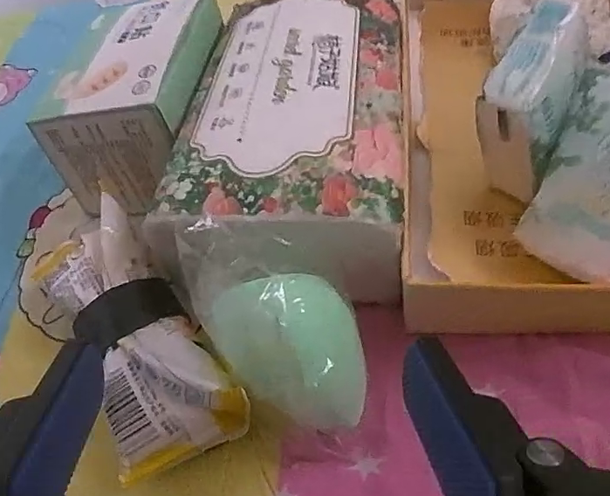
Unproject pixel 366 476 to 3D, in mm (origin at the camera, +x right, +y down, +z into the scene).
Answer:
(21, 75, 164)

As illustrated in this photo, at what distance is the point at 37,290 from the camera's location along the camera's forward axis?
227mm

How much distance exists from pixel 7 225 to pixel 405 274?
0.21 m

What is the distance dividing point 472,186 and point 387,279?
2.64 inches

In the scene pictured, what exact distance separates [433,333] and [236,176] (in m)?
0.09

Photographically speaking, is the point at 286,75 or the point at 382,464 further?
the point at 286,75

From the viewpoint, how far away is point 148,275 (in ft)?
0.64

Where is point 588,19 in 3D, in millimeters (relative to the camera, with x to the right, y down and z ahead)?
(149, -112, 230)

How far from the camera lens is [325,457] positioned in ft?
0.56

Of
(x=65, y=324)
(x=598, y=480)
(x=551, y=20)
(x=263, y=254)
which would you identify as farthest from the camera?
(x=65, y=324)

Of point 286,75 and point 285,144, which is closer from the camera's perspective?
point 285,144

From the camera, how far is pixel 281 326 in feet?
0.49

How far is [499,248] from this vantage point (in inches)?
7.80

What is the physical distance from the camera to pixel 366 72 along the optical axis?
0.19 m

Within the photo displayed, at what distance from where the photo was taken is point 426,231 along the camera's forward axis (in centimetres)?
20.6

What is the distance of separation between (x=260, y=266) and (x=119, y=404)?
0.07 m

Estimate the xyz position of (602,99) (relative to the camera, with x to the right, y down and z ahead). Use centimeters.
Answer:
(11.1, -5.1, 17.0)

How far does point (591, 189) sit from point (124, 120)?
0.571 feet

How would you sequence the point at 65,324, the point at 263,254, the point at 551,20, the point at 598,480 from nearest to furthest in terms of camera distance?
1. the point at 598,480
2. the point at 263,254
3. the point at 551,20
4. the point at 65,324

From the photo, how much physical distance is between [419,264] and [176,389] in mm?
97

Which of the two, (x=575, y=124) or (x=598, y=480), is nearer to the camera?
(x=598, y=480)

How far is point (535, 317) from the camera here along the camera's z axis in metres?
0.17

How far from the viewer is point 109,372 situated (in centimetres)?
17.1
